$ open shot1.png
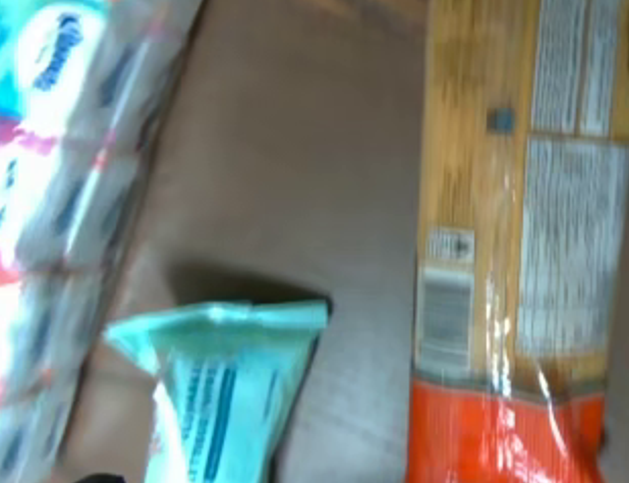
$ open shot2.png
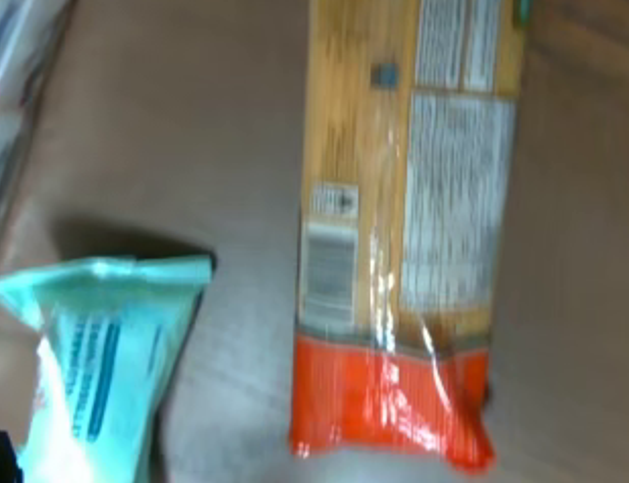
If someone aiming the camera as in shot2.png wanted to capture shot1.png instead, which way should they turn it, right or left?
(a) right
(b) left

b

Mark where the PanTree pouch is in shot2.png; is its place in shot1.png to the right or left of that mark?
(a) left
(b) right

b

